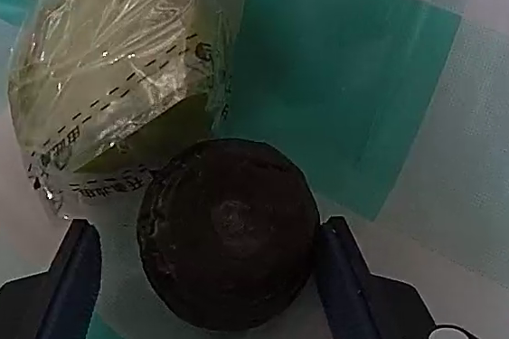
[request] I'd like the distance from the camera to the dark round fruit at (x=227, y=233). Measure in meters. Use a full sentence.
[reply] The distance from the camera to the dark round fruit at (x=227, y=233) is 0.109 meters.
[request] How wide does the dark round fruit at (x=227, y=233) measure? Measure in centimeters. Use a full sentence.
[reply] From the image, the width of the dark round fruit at (x=227, y=233) is estimated at 3.7 centimeters.
